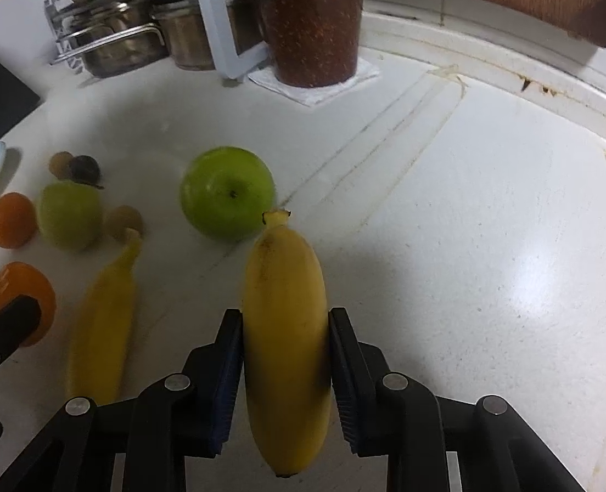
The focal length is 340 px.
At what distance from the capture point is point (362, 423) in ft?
0.226

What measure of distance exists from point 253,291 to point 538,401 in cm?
14.3

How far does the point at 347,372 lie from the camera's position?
85mm

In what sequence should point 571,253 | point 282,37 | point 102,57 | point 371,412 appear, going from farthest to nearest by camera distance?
point 102,57
point 282,37
point 571,253
point 371,412

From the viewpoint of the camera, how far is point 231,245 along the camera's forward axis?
0.627 feet

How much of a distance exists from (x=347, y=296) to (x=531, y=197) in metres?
0.152

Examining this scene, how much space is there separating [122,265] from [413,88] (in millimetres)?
287

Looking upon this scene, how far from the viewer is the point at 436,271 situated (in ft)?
0.559

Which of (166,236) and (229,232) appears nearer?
(229,232)

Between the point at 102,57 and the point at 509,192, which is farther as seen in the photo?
the point at 102,57

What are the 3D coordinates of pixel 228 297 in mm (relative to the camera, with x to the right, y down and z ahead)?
(-38, 27, 171)

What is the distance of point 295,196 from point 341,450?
14.8 cm

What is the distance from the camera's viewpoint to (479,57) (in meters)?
0.281

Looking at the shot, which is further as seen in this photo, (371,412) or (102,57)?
(102,57)

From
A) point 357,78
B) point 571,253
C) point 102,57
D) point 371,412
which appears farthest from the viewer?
point 102,57

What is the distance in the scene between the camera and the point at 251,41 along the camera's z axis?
296 mm

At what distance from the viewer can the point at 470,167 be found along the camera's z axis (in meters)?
0.216

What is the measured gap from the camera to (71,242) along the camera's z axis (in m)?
0.177

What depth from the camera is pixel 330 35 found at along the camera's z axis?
0.811 feet

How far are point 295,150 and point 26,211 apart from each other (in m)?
0.219

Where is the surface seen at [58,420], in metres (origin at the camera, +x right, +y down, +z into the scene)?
(-0.054, 0.040, 0.054)

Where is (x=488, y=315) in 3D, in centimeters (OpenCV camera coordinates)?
(9.4, 3.6, 15.2)

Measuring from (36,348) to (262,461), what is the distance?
15.1cm
